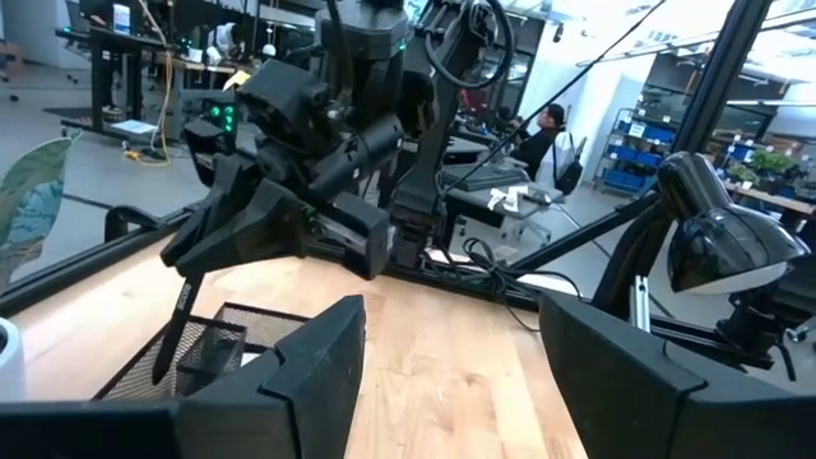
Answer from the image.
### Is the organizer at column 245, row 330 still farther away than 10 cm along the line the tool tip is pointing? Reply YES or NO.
YES

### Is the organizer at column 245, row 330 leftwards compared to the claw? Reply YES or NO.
YES

